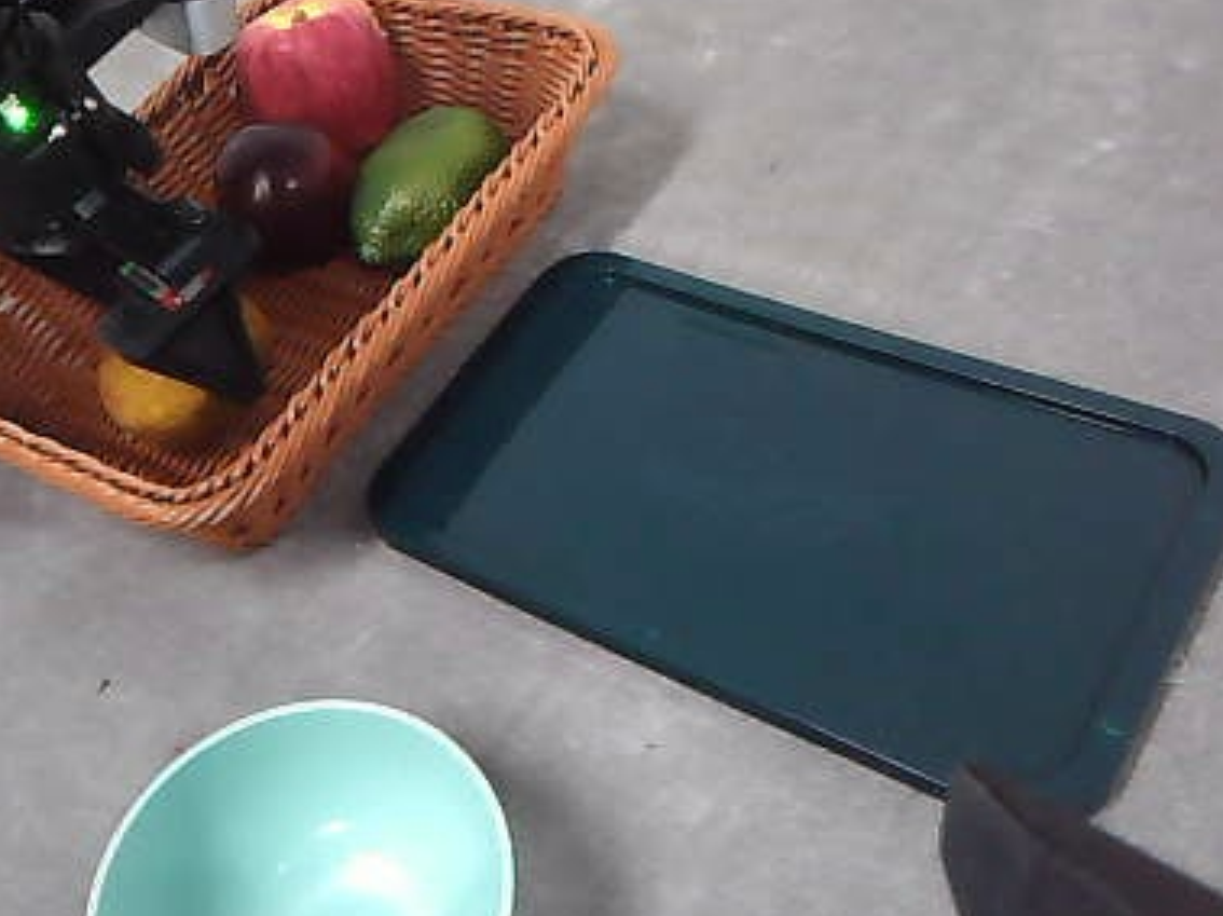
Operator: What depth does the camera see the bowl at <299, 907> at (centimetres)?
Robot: 43.9 centimetres
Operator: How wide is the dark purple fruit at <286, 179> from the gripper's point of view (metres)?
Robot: 0.054 metres
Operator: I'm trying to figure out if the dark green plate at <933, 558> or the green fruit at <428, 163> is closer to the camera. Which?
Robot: The dark green plate
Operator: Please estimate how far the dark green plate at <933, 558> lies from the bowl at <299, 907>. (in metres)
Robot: 0.231 metres
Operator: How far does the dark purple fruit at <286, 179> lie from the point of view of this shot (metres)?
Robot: 0.586 metres
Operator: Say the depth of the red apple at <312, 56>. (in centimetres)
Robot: 61.7 centimetres
